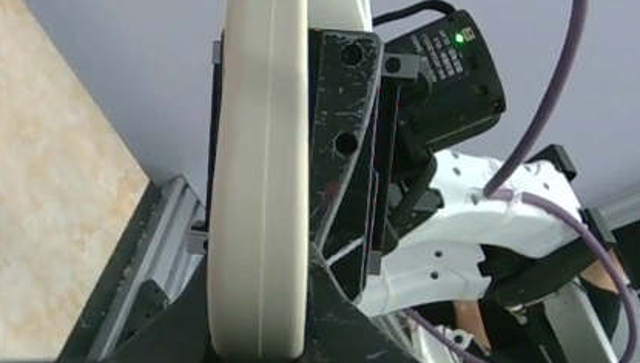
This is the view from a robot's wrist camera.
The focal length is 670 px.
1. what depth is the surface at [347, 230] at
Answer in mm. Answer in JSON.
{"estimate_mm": 249}
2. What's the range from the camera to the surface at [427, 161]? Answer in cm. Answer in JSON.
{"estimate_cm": 37.4}
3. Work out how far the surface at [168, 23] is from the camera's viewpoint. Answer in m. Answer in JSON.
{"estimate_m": 0.780}
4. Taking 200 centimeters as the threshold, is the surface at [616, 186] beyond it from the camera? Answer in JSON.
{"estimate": false}
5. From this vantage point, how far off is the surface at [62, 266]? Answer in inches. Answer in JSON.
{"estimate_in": 23.1}
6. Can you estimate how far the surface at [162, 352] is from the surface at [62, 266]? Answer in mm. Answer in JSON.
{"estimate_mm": 549}
